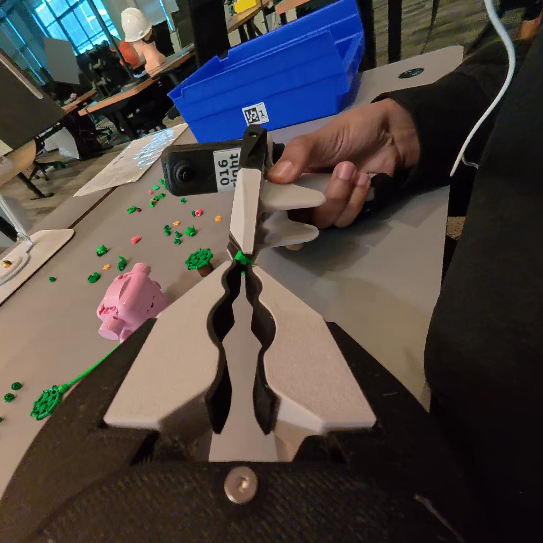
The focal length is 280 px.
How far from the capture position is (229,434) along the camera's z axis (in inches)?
6.55

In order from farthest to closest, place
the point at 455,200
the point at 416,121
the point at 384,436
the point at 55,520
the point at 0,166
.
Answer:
the point at 0,166
the point at 455,200
the point at 416,121
the point at 384,436
the point at 55,520

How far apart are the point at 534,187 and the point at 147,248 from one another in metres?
0.357

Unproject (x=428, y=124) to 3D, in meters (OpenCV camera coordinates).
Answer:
(0.120, -0.113, 0.245)

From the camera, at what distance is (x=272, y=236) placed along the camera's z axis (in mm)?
202

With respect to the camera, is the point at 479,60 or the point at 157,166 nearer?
the point at 479,60

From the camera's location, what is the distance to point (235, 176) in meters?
0.286

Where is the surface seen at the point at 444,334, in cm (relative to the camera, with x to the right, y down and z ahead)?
(8.9, 3.4, 15.3)

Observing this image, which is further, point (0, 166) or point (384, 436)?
point (0, 166)

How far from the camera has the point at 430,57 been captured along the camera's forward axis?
50.0cm

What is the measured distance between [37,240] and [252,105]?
1.533ft

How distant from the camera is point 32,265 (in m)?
0.435

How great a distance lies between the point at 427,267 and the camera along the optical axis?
0.215m

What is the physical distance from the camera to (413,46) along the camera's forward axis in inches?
108.32

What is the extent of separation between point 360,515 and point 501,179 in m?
0.192

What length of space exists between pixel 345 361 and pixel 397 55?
2717 millimetres

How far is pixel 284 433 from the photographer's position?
72mm

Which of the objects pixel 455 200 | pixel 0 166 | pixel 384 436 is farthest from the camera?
pixel 0 166

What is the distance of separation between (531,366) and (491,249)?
0.209ft

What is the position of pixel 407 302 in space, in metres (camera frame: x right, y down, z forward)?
(0.090, 0.023, 0.199)

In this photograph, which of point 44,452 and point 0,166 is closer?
point 44,452

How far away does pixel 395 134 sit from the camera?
0.249 meters

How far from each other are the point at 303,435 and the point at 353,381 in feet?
0.063
